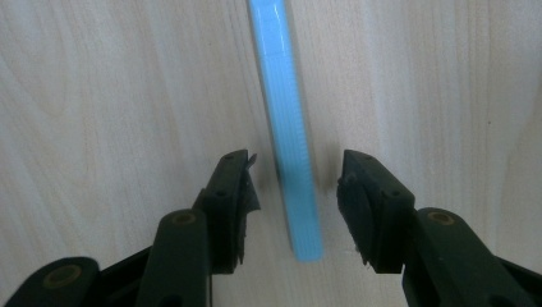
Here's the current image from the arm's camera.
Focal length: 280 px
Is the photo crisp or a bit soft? A bit soft.
How much distance separates the camera from pixel 206,99? 11.7 cm
distance from camera to the point seen at 288,128? 11.4 cm
I want to know how far pixel 139,165 is from the point seen at 288,128. 6.7 cm
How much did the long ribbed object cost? Can't tell from the photo.
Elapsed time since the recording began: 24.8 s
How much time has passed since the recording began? 24.8 s
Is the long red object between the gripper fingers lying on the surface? There is a long object lying there, but it is light blue, not red.
